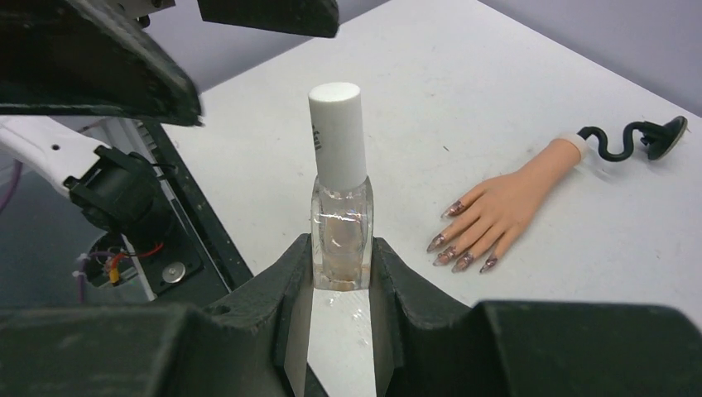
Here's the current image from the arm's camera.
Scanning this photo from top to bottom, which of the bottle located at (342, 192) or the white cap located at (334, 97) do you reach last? the bottle
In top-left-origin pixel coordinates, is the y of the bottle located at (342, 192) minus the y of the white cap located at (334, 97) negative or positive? positive
